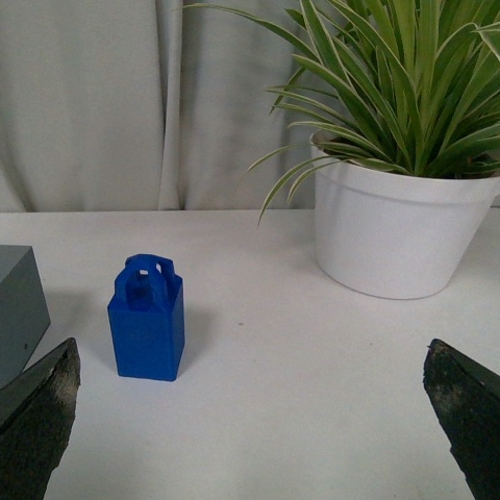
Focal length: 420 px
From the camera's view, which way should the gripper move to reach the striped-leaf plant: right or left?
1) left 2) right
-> 2
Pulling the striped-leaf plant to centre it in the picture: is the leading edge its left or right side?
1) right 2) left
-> 2
